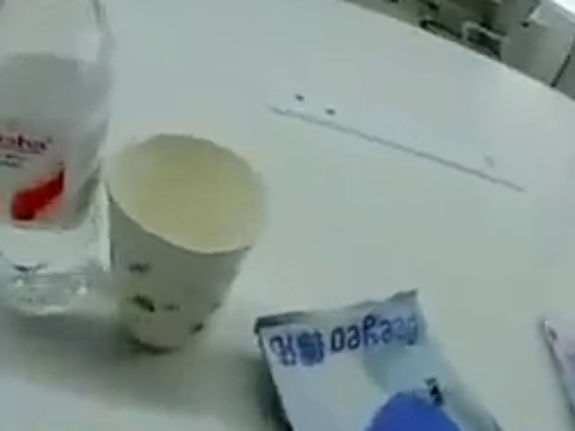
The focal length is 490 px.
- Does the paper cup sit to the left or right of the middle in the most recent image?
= left
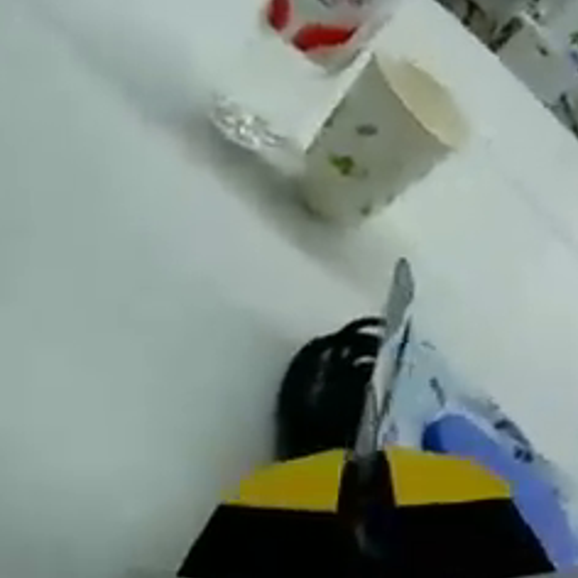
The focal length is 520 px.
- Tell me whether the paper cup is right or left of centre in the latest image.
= right
